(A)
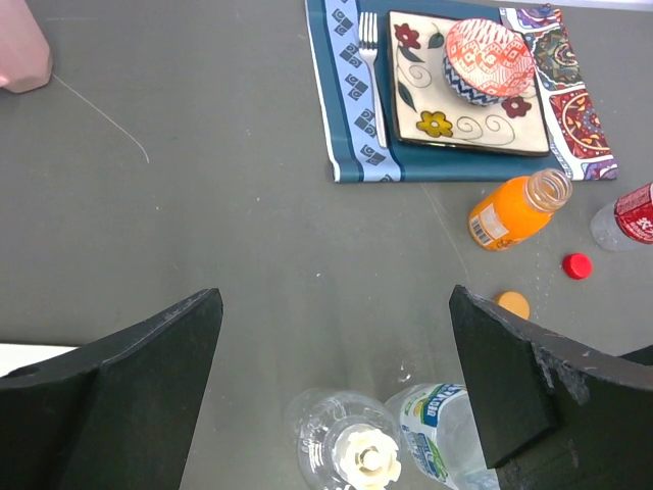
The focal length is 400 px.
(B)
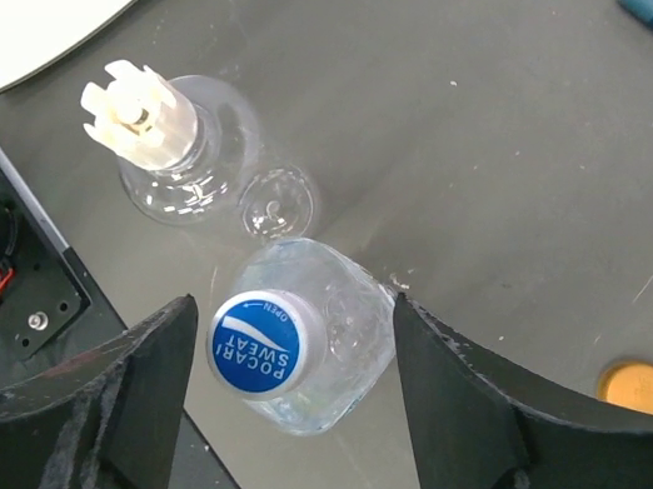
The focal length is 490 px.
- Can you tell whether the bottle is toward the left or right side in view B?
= left
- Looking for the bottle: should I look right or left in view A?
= right
